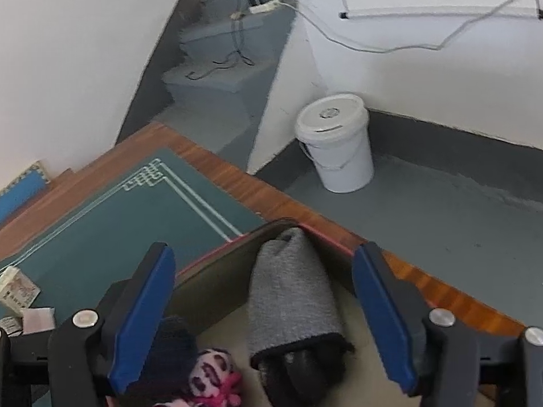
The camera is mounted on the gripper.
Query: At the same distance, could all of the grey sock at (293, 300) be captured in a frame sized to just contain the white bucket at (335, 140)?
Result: yes
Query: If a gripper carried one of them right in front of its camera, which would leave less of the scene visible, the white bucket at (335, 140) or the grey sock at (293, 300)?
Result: the white bucket
